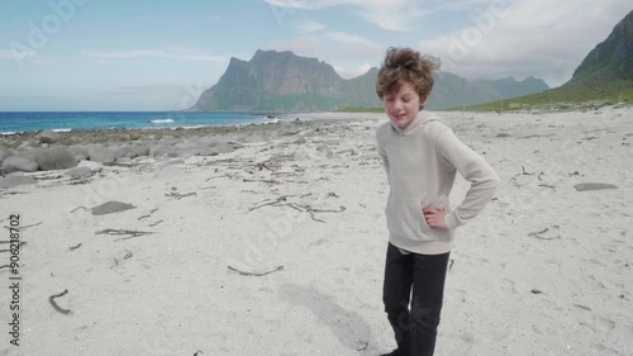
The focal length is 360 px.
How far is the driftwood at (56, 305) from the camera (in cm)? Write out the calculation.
Edge pixels: (65, 288), (65, 314)
True size ≈ 24.9 cm
Size in the image = 314 - 288 = 26 px
Distance = focal length × true size / size in the image = 360 × 24.9 / 26 = 344.8 cm
